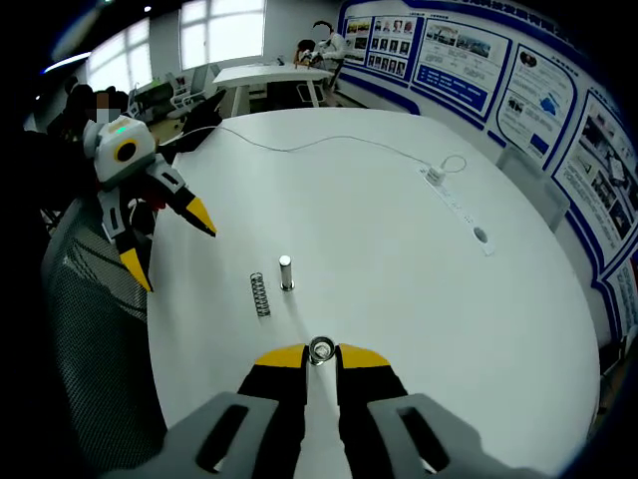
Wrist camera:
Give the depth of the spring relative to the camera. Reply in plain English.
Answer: It's roughly 9.5 in from the lens.
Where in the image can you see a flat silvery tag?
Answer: There isn't a flat silvery tag in this view.
